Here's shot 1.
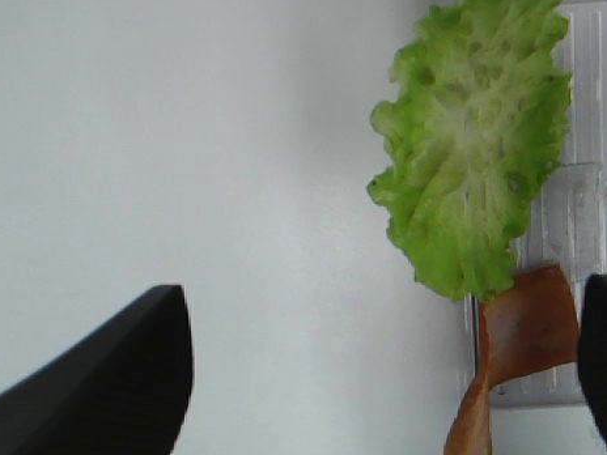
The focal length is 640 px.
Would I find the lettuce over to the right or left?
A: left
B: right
B
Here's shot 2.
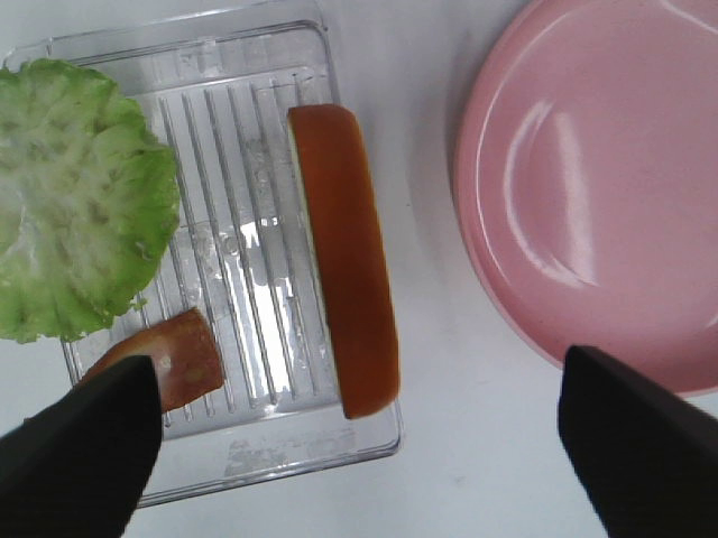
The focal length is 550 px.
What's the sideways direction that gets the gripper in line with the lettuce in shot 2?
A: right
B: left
B
